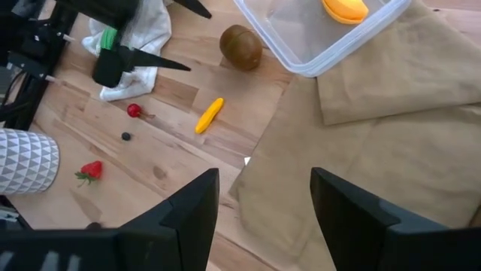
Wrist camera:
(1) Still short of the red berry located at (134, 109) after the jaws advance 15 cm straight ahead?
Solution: Yes
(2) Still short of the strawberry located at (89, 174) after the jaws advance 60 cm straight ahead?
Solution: No
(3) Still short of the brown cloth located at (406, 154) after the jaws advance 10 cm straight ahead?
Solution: Yes
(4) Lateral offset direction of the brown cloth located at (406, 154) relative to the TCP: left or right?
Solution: right
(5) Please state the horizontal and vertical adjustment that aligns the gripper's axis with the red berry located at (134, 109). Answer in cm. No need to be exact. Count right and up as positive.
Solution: -21, -5
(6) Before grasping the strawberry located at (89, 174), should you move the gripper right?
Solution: No
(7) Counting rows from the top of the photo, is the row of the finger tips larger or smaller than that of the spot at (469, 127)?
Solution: Larger
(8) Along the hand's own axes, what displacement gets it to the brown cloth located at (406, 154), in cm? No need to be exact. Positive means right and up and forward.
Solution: 17, -6, 15
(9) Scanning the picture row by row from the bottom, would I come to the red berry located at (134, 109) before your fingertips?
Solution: No
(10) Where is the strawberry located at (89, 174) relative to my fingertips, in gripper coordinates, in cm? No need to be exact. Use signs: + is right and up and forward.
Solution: -30, -17, 29
